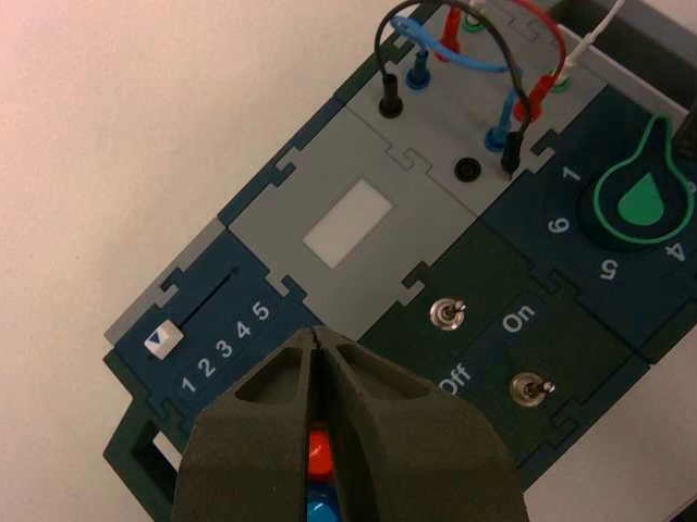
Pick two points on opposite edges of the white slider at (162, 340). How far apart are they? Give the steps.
Physical span ≈ 2.1 cm
Edge pixels: (150, 353), (177, 326)
Apparent span = √((177 − 150)² + (353 − 326)²) = 38 px
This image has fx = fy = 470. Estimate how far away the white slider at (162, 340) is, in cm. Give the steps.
Distance = focal length × physical span ÷ apparent span = 470 × 2.1 ÷ 38 = 26.0 cm
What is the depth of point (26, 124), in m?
0.421
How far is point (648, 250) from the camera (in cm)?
23.6
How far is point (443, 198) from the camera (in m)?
0.260
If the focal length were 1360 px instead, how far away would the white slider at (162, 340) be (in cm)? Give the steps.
Distance = focal length × physical span ÷ apparent span = 1360 × 2.1 ÷ 38 = 75.2 cm
